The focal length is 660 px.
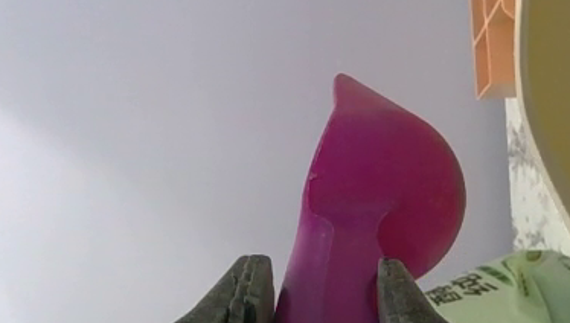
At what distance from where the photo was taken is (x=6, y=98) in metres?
1.17

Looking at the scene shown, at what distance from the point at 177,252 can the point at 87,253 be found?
15.3 cm

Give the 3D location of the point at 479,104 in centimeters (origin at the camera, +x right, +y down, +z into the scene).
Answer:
(31.8, -9.3, 105.7)

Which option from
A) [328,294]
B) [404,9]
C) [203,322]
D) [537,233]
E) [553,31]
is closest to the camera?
[203,322]

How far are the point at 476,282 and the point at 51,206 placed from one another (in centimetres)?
86.0

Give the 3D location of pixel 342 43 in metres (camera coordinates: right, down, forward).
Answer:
(0.097, -0.195, 1.097)

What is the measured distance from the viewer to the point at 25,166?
1.16 metres

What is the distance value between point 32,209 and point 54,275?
0.381 ft

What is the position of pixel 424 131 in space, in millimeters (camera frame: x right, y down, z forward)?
(41, -9, 192)

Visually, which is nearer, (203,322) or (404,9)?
(203,322)

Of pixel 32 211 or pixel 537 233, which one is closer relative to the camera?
pixel 537 233

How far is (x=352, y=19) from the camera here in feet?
3.60

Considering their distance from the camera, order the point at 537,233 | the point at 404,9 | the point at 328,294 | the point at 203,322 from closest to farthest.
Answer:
the point at 203,322, the point at 328,294, the point at 537,233, the point at 404,9

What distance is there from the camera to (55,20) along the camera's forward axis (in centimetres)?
116.8

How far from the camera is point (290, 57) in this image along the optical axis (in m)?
1.11

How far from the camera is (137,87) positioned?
1.14 meters

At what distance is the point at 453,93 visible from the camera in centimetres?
106.5

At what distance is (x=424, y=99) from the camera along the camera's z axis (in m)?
1.07

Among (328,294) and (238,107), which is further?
(238,107)

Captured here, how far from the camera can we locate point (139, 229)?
1.12m

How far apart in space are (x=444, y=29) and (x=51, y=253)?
2.469 feet

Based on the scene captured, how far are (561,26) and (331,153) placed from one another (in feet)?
0.56

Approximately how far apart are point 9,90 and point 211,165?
370mm
